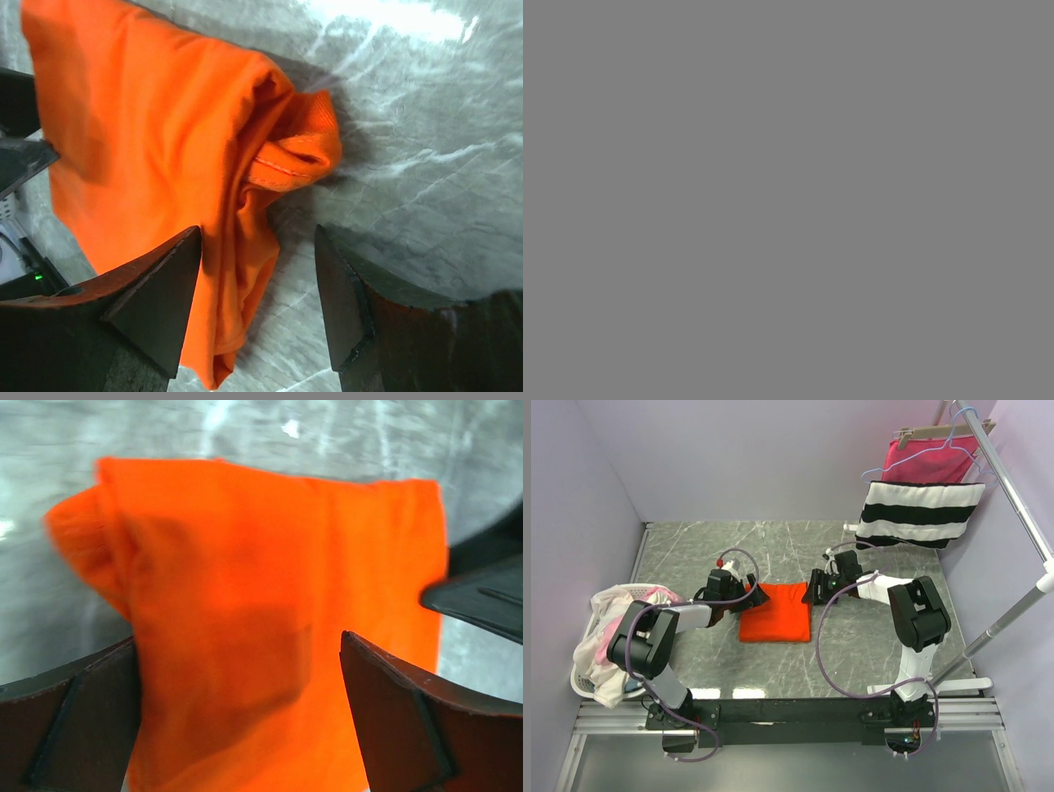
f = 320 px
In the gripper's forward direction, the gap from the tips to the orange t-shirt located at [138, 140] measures 4.7 centimeters.
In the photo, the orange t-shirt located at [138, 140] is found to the left of the gripper.
